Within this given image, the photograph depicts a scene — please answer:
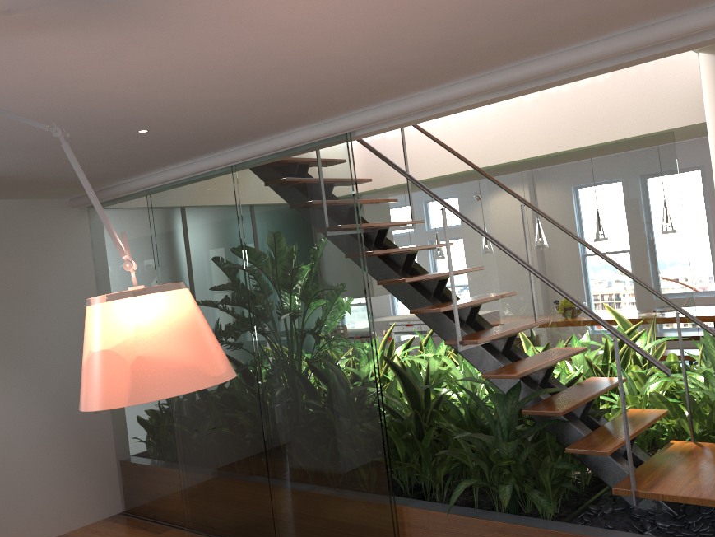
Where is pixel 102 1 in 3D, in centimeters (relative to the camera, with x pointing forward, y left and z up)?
(180, 63, 66)

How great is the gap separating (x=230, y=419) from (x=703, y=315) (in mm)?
4887

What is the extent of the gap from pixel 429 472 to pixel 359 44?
2.33m

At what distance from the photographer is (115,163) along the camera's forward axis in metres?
4.14

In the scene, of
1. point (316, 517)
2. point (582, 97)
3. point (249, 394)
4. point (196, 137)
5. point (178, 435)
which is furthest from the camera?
point (582, 97)

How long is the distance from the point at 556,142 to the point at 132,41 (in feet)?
12.8

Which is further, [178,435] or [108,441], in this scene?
[108,441]

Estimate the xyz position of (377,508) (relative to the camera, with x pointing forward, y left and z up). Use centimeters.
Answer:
(374, -10, -122)

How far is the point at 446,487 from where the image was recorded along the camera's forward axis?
381cm

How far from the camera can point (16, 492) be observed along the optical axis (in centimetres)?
499

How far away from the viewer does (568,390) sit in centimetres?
370

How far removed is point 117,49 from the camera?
218cm

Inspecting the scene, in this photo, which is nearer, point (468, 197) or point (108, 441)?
point (108, 441)

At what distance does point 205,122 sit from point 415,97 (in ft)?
3.16

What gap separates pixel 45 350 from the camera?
5.20 meters

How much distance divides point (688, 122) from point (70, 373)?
4613mm

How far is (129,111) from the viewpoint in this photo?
2962mm

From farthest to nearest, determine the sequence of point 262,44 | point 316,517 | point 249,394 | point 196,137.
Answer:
point 249,394 → point 316,517 → point 196,137 → point 262,44

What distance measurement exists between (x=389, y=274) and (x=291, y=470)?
124 cm

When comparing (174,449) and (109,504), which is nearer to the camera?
(174,449)

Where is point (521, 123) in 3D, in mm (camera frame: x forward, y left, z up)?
(5562, -1262, 1119)

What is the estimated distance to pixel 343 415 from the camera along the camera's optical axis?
3.85 metres

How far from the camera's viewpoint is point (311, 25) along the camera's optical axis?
2151 millimetres
